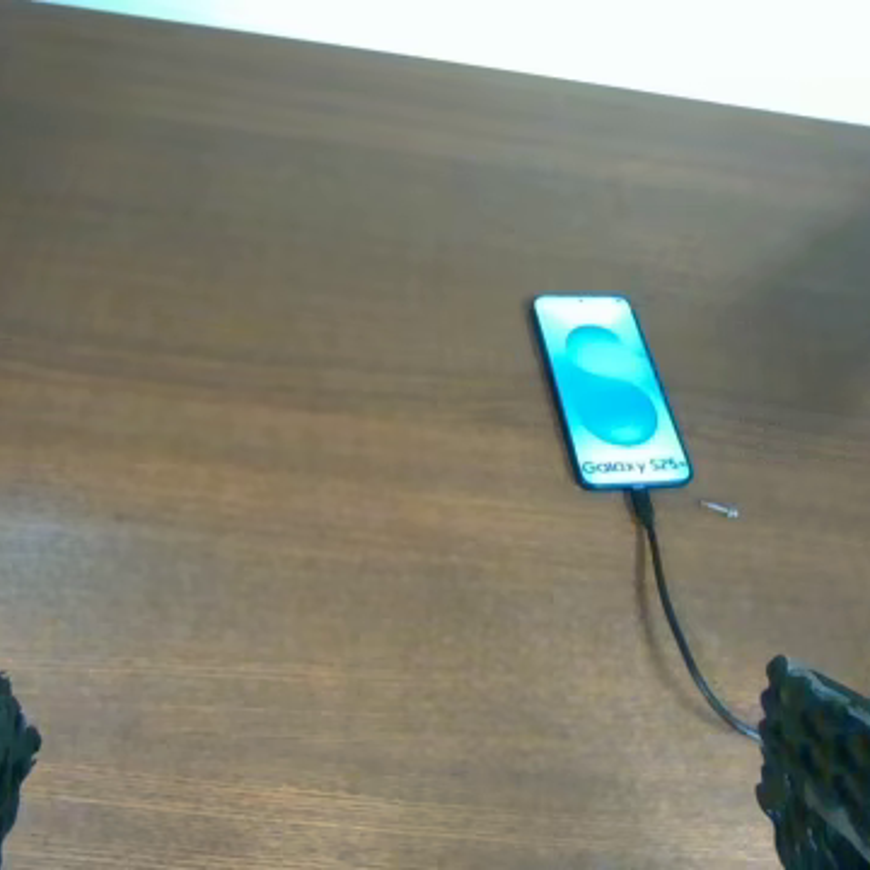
[INFO] sideways move to the phone: Right by 14.0 cm.
